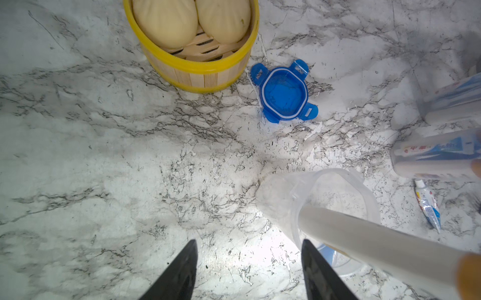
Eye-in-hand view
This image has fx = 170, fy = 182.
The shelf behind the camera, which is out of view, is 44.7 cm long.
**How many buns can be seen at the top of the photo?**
Two buns

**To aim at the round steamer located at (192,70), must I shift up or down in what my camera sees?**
up

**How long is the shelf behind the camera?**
44.7 cm

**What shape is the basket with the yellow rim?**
The basket with the yellow rim is round.

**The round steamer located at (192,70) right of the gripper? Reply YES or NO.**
NO

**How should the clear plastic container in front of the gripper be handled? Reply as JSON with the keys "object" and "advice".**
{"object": "clear plastic container", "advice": "Grip it gently by the side so the thin wall doesn't bend, and keep it steady while lifting."}

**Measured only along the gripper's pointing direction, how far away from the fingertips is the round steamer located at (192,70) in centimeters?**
15.5

